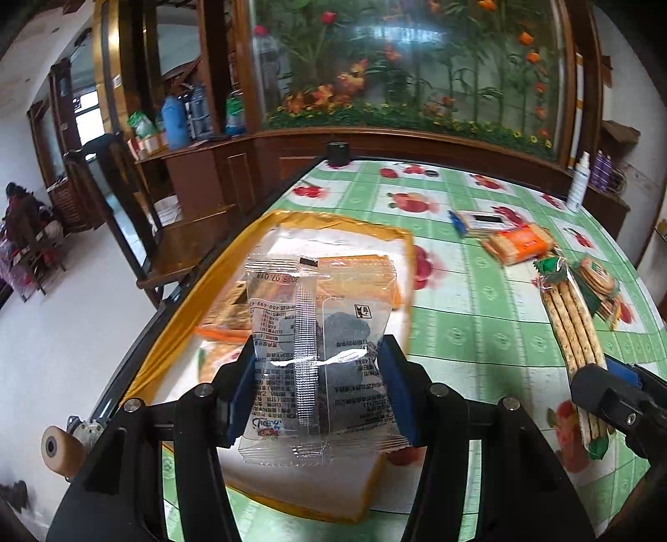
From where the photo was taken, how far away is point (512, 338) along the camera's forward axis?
201 mm

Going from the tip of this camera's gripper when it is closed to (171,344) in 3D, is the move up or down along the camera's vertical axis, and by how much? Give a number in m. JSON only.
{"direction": "down", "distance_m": 0.026}

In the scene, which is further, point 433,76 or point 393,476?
point 433,76

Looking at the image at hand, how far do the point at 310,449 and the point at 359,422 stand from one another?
0.93 inches

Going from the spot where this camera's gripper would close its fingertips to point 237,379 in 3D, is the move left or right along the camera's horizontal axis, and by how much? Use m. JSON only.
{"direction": "left", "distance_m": 0.028}

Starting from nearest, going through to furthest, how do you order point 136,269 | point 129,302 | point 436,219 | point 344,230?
point 344,230
point 436,219
point 136,269
point 129,302

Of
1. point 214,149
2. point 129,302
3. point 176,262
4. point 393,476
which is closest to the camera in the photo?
point 393,476

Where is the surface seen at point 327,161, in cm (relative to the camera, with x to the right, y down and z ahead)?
(1.8, -29.6, 63.6)

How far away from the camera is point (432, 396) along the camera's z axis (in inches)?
2.81

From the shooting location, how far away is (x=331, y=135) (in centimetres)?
117.3

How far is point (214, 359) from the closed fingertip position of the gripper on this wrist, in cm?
12.1

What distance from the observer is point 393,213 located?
15.71 inches

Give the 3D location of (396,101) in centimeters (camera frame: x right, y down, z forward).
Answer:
(38.6, -86.8, 104.8)

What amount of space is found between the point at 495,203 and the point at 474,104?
97.9 centimetres

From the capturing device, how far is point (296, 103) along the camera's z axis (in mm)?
1156

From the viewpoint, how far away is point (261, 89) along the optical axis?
1140mm

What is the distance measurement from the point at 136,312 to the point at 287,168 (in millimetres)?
1276

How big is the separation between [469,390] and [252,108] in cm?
151.7

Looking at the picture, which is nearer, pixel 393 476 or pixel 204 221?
pixel 393 476

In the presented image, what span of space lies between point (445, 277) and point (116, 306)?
1888mm

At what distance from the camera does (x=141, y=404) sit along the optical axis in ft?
0.202

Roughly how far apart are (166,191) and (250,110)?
1044 mm

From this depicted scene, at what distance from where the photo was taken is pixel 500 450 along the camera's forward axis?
0.045 meters

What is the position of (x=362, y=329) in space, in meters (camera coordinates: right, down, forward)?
(0.018, 0.024, 0.105)

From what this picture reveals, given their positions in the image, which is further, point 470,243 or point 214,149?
point 214,149

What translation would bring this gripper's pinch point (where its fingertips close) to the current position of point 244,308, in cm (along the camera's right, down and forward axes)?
(-6.3, -0.5, 7.7)

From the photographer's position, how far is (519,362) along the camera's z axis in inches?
7.03
